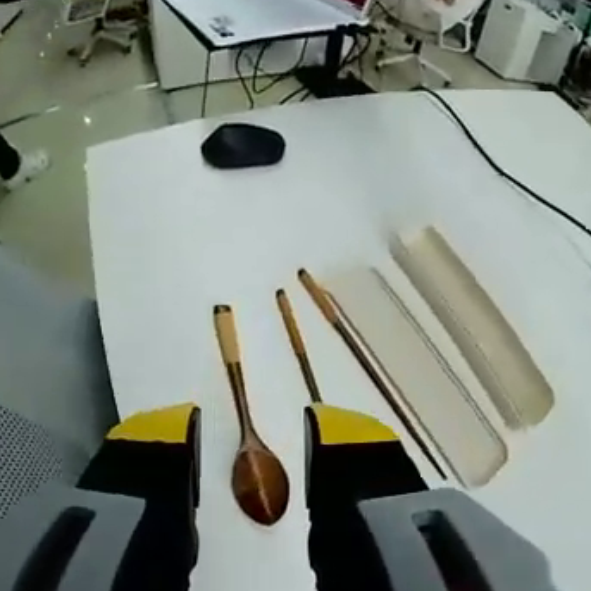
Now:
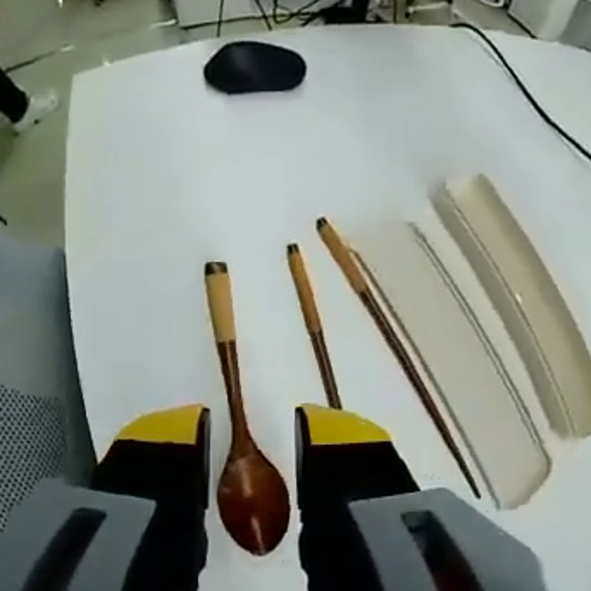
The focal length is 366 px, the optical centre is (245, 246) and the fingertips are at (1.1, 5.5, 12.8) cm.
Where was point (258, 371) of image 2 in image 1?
[259, 384]
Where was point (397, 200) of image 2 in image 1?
[362, 250]
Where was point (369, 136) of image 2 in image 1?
[339, 200]
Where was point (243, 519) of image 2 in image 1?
[252, 490]
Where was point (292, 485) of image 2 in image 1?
[297, 477]
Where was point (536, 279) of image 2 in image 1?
[481, 306]
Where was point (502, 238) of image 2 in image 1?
[450, 275]
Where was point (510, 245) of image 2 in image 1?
[457, 280]
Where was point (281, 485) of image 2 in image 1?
[281, 469]
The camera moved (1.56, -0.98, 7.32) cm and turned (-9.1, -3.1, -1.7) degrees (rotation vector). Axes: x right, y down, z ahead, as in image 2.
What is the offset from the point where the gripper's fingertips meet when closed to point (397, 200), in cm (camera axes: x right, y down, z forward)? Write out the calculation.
In image 1: (362, 250)
Lens distortion: too large to triangulate
Depth: about 27.1 cm
Right of the camera: about 12.0 cm
Down from the camera: about -3.6 cm
From the fingertips = (right, down, depth) - fingertips = (12.0, -3.6, 27.1) - (1.1, 5.5, 12.8) = (10.9, -9.1, 14.3) cm
Between the fingers? no
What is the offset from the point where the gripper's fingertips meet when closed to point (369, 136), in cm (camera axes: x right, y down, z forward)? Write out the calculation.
In image 1: (339, 200)
Lens distortion: too large to triangulate
Depth: about 30.4 cm
Right of the camera: about 11.1 cm
Down from the camera: about -9.8 cm
From the fingertips = (right, down, depth) - fingertips = (11.1, -9.8, 30.4) - (1.1, 5.5, 12.8) = (10.0, -15.3, 17.6) cm
Between the fingers? no
